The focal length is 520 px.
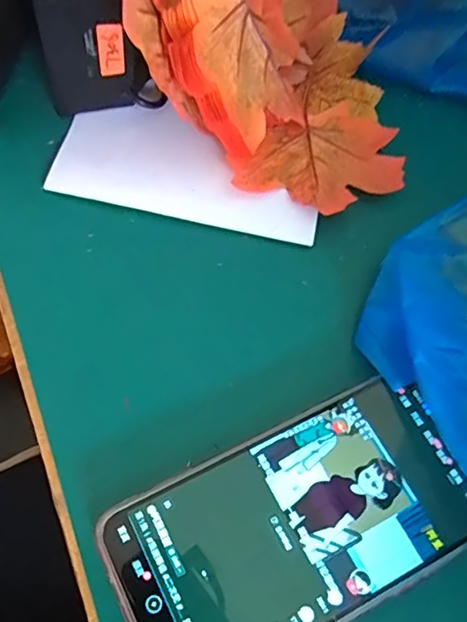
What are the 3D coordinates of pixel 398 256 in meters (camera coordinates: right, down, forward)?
(0.080, -0.025, 0.268)

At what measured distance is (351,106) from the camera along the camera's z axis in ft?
1.035

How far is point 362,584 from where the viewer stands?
196mm

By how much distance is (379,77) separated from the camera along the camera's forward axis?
0.328m

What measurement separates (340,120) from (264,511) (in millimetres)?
223

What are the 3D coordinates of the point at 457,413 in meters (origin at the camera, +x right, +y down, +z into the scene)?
(0.089, 0.043, 0.214)

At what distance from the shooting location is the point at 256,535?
19.9cm

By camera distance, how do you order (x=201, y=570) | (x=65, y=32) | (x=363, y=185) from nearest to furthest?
(x=201, y=570)
(x=65, y=32)
(x=363, y=185)

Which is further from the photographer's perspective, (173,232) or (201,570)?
(173,232)

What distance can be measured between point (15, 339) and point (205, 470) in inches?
4.21

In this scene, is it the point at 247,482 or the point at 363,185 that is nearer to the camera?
the point at 247,482

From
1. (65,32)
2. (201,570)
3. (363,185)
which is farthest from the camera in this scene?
(363,185)

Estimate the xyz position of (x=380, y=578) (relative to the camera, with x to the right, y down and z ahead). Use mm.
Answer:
(56, 105, 198)

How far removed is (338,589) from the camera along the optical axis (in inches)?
7.64

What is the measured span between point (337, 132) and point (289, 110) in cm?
3.2

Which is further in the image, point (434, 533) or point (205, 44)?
point (205, 44)

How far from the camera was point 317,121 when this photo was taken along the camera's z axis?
1.027ft

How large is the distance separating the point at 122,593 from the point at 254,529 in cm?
5.6

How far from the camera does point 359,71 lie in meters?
0.324

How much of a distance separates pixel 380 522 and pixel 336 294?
0.356ft

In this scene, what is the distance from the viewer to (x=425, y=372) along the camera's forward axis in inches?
8.73

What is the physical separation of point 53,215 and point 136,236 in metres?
0.043

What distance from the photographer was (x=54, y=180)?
26.9 centimetres
